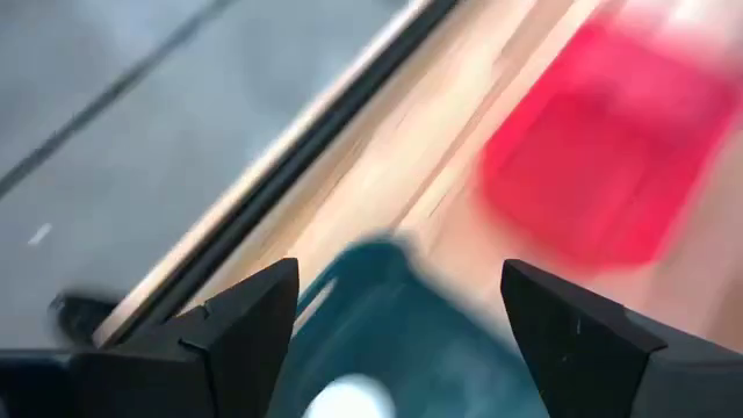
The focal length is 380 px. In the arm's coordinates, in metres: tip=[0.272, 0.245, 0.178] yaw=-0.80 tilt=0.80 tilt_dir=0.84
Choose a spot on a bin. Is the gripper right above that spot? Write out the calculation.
Bin: at (395, 337)
Where the gripper would land: (406, 347)
Gap right in the picture ≈ -0.009 m
Gap up in the picture ≈ 0.007 m
Picture right, in the arm's axes = (cos(yaw), sin(yaw)) = (cos(-0.80), sin(-0.80)) = (0.697, -0.717)
Picture up, in the arm's axes = (-sin(yaw), cos(yaw)) = (0.717, 0.697)
Move = gap right × picture right + gap up × picture up = -0.009 × (0.697, -0.717) + 0.007 × (0.717, 0.697) = (-0.001, 0.011) m
Target = tip + move = (0.272, 0.245) + (-0.001, 0.011) = (0.271, 0.256) m
Distance to move = √((-0.001)² + 0.011²) = 0.011 m
Lined up (within 0.02 m)? 0.011 < 0.02, so yes
